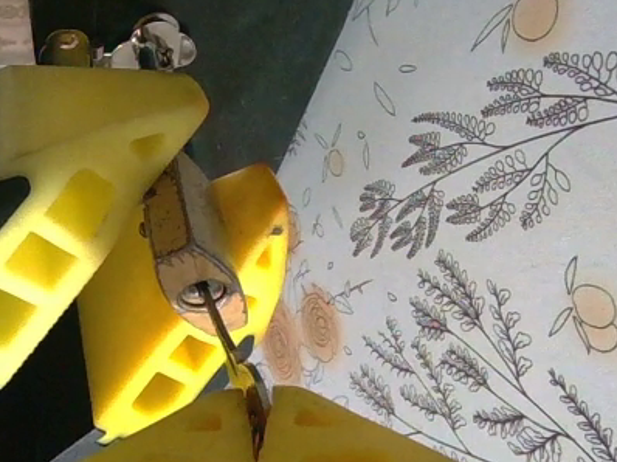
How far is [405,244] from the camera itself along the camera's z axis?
0.587ft

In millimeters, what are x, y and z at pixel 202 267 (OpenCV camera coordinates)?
(-18, 6, 103)

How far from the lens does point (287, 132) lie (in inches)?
8.89

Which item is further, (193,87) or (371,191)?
(371,191)

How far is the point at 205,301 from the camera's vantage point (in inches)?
4.26

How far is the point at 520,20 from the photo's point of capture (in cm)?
13.1

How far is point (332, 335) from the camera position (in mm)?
226

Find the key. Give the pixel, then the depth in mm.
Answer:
(227, 341), 106 mm

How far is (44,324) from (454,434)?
0.12m

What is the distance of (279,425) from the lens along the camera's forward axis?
0.08 m

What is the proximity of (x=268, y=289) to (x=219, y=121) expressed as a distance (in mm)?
87

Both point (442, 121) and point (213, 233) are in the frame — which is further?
point (442, 121)

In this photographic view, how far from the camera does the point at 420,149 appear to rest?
16.6cm

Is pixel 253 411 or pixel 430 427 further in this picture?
pixel 430 427

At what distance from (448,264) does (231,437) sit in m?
0.10

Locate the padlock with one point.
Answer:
(193, 261)

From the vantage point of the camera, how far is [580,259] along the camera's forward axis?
12.8cm

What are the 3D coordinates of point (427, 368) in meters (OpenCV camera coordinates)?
(0.033, 0.039, 0.178)
